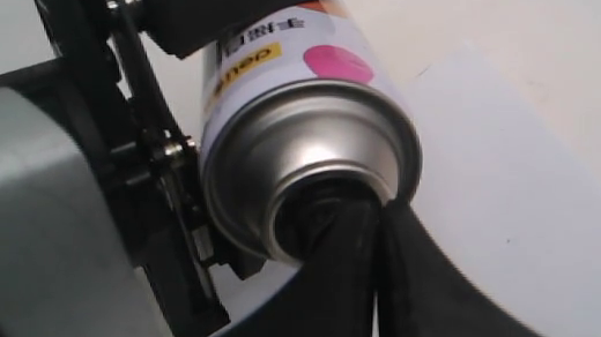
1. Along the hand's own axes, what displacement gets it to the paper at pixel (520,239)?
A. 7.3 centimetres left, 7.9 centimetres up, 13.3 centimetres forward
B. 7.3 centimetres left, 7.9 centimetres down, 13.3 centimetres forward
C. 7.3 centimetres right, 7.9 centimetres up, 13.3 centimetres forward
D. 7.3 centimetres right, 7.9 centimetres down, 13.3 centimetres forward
D.
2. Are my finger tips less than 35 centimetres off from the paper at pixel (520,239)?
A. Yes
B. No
A.
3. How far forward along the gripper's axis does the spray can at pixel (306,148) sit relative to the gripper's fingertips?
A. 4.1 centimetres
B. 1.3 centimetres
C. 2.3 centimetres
C.
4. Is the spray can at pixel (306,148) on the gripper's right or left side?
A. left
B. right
A.
